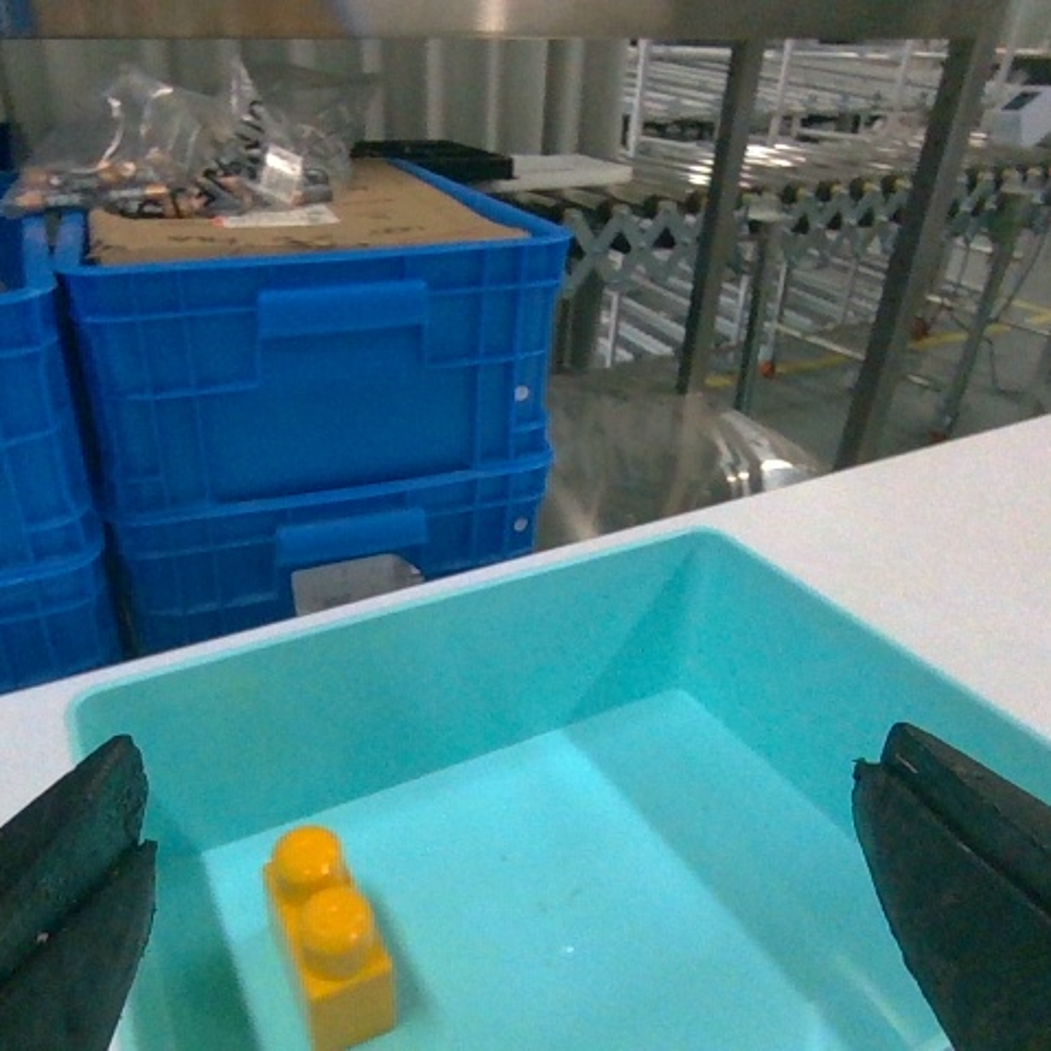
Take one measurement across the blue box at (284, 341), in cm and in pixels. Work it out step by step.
Actual span: about 30.1 cm
Edges: (85, 370), (553, 304)
Span in pixels = sqrt((553 - 85)^2 + (370 - 304)^2) = 473 px
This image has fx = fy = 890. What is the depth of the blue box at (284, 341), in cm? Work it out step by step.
Distance from the camera = focal length * actual span / span in pixels = 890 * 30.1 / 473 = 56.6 cm
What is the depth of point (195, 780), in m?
0.371
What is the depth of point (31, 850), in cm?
7.8
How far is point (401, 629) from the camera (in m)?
0.388
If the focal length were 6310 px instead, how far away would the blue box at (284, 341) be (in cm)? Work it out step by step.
Distance from the camera = focal length * actual span / span in pixels = 6310 * 30.1 / 473 = 401.5 cm
